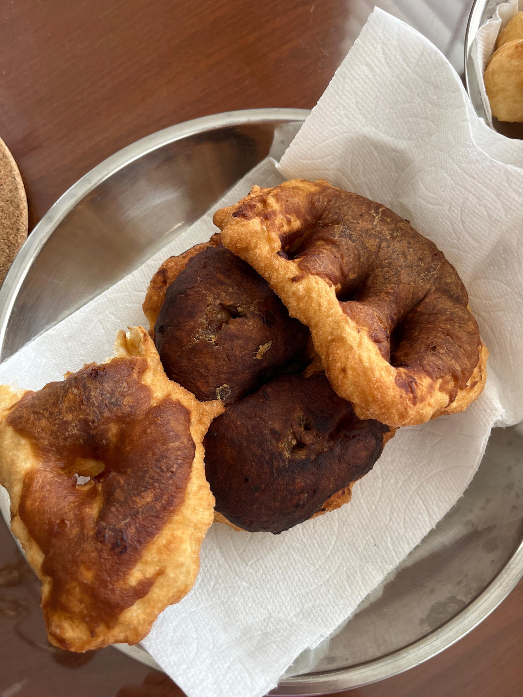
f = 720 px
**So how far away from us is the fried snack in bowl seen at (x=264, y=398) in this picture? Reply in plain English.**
Looks like 12.7 inches.

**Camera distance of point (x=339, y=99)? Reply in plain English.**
Approximately 14.2 inches.

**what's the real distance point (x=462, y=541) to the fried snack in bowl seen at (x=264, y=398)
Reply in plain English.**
5.9 inches or so.

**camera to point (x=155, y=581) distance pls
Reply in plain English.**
It's roughly 10.9 inches from the lens.

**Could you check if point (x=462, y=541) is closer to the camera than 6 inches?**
No.

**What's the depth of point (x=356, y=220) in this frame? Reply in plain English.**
Close to 13.0 inches.

